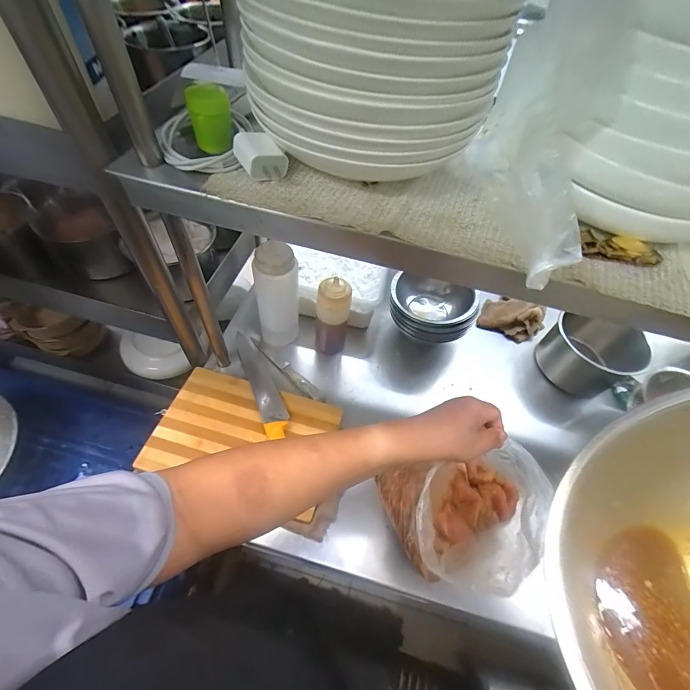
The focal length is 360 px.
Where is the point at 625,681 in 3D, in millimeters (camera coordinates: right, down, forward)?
(218, 262, 277)

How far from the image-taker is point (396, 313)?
0.71 m

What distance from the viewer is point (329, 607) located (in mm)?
1184

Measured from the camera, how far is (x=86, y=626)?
0.700 feet

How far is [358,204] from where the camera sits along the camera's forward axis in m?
0.37

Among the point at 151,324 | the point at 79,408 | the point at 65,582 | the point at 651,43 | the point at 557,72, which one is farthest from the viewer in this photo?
the point at 79,408

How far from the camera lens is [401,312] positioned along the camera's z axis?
69.6cm

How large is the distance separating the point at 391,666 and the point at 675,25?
1503mm

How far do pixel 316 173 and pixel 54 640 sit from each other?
0.42 m

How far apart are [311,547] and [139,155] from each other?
56.6 centimetres

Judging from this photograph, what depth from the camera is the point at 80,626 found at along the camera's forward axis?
210mm

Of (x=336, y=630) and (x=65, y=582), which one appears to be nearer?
(x=65, y=582)

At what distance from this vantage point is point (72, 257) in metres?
0.74

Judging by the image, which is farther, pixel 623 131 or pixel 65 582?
pixel 623 131

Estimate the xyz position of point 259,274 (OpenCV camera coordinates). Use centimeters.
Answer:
(-14.3, -11.7, 59.3)

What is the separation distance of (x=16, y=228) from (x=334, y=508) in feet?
2.64

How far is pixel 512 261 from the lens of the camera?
1.123 feet

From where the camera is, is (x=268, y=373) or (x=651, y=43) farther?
(x=268, y=373)

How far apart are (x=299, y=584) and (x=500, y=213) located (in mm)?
1305

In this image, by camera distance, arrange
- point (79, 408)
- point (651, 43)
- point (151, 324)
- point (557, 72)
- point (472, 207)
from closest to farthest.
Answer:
point (651, 43), point (557, 72), point (472, 207), point (151, 324), point (79, 408)

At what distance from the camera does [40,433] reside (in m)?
0.90

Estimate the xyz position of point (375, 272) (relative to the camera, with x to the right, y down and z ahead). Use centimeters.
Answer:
(7.2, -16.7, 82.5)

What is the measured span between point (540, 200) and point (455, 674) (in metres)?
1.38
